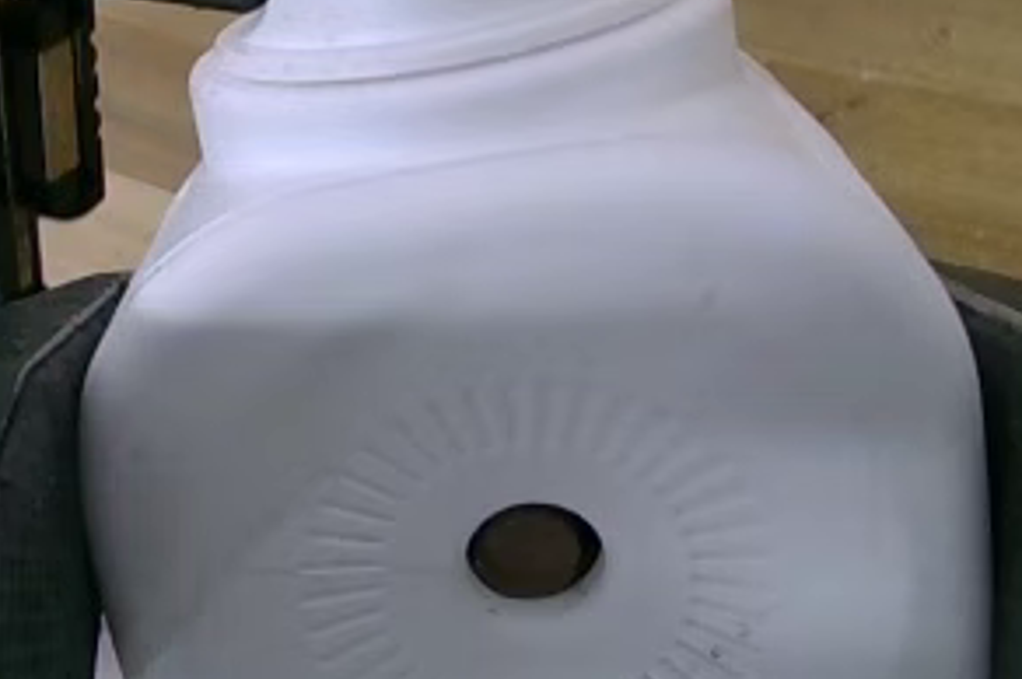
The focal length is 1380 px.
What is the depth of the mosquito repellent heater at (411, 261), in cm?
8.3
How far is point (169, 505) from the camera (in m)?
0.084
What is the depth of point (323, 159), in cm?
8.2
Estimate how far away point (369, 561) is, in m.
0.085
